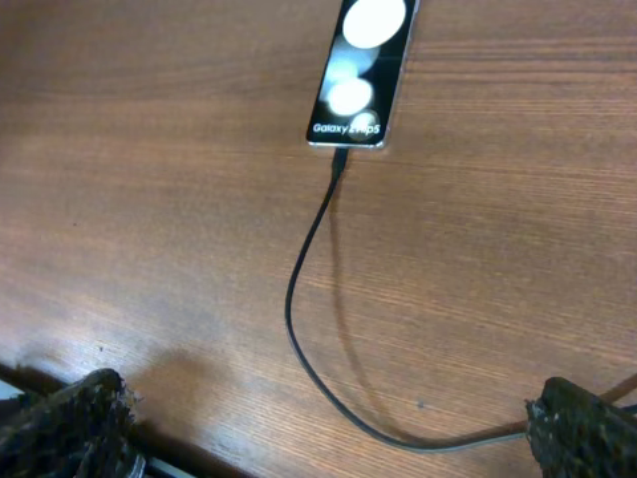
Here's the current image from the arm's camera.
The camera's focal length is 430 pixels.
(1) Check whether the end effector's approach axis comes within 2 centimeters of the phone seen at (357, 93).
Solution: No.
(2) Determine if the end effector, advanced 50 centimeters along its pointing direction, would still be short of the phone seen at (357, 93).
Solution: No.
